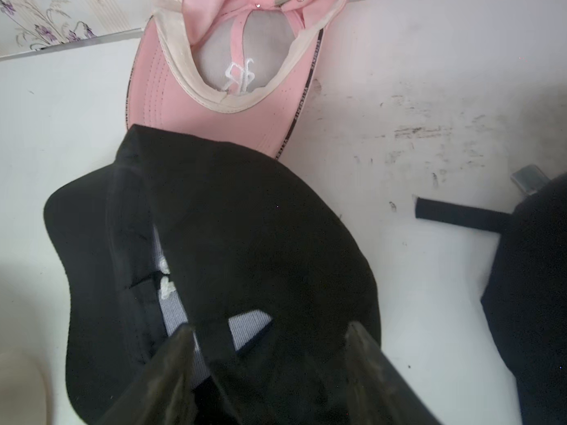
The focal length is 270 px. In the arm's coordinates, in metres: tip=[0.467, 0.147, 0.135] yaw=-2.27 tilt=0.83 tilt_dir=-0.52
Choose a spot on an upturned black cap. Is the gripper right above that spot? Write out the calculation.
Upturned black cap: at (252, 213)
Where the gripper would land: (281, 324)
Offset right in the image ≈ -0.012 m
Offset up in the image ≈ 0.049 m
Image right, in the arm's axes = (cos(yaw), sin(yaw)) = (cos(-2.27), sin(-2.27)) = (-0.644, -0.765)
Image up, in the arm's axes = (-sin(yaw), cos(yaw)) = (0.765, -0.644)
Move = offset right × image right + offset up × image up = -0.012 × (-0.644, -0.765) + 0.049 × (0.765, -0.644) = (0.045, -0.022) m
Goal = tip + move = (0.467, 0.147) + (0.045, -0.022) = (0.512, 0.125) m
Distance to move = √(0.045² + (-0.022)²) = 0.050 m
Lined up (within 0.02 m)? 0.050 ≥ 0.02, so no
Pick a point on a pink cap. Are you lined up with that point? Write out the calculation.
Pink cap: at (231, 44)
Where the gripper would land: (281, 324)
Offset right in the image ≈ -0.060 m
Offset up in the image ≈ 0.239 m
Image right, in the arm's axes = (cos(yaw), sin(yaw)) = (cos(-2.27), sin(-2.27)) = (-0.644, -0.765)
Image up, in the arm's axes = (-sin(yaw), cos(yaw)) = (0.765, -0.644)
Move = offset right × image right + offset up × image up = -0.060 × (-0.644, -0.765) + 0.239 × (0.765, -0.644) = (0.221, -0.108) m
Goal = tip + move = (0.467, 0.147) + (0.221, -0.108) = (0.688, 0.039) m
Distance to move = √(0.221² + (-0.108)²) = 0.246 m
Lined up (within 0.02 m)? 0.246 ≥ 0.02, so no
